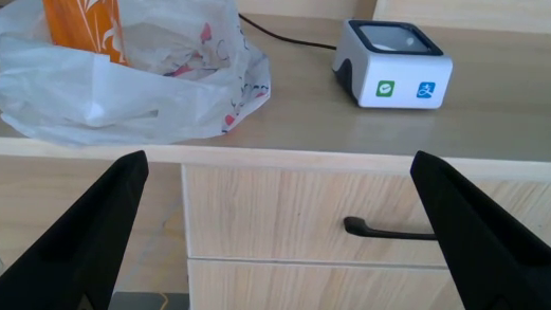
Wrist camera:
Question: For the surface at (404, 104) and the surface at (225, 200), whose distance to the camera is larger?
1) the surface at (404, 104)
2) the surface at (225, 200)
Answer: 1)

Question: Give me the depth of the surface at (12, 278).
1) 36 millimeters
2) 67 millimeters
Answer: 2)

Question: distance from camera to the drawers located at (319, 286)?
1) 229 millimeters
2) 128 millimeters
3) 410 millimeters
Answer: 3)

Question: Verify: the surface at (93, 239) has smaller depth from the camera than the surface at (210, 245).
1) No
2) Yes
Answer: 2)

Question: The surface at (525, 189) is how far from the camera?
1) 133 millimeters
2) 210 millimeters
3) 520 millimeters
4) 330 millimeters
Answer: 4)

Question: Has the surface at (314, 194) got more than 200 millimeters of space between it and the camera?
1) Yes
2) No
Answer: 1)

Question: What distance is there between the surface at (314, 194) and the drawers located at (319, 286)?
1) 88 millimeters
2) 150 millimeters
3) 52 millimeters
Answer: 2)

